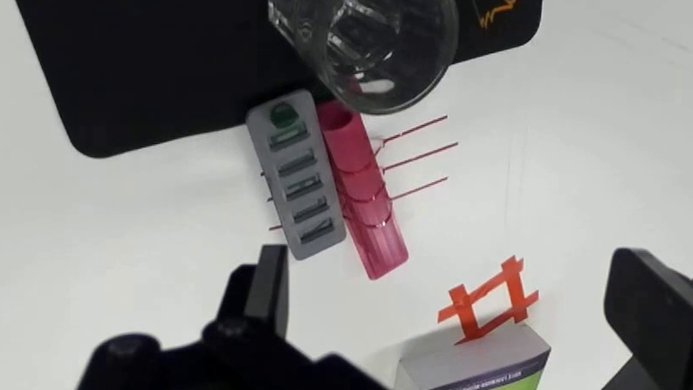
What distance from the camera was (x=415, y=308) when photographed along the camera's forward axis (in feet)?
1.993

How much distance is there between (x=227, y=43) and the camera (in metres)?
0.384

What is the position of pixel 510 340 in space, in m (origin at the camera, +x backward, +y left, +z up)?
(-0.682, -0.189, -0.168)

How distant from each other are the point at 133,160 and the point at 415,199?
24.8cm

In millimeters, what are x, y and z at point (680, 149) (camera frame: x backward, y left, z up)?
(-670, -375, 51)

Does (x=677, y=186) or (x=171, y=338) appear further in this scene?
(x=677, y=186)

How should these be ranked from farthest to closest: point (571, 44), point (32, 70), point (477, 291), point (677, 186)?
1. point (677, 186)
2. point (477, 291)
3. point (571, 44)
4. point (32, 70)

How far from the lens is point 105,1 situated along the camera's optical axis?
341mm

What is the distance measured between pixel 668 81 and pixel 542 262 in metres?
0.226

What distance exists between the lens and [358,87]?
327 mm

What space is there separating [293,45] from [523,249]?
384 millimetres

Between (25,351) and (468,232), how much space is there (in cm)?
40.1

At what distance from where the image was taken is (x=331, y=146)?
0.440 metres

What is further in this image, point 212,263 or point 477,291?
point 477,291

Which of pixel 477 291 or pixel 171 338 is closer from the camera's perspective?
pixel 171 338

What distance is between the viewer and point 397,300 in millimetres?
590

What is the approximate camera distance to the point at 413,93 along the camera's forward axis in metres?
0.317

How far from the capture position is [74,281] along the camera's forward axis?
0.424m

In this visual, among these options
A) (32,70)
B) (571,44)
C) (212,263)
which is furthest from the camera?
(571,44)

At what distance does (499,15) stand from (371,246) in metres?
0.214

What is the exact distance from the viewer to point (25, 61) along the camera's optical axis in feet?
1.114

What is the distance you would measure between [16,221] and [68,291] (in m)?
0.069

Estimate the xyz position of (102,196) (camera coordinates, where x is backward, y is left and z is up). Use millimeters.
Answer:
(-401, 169, -1)
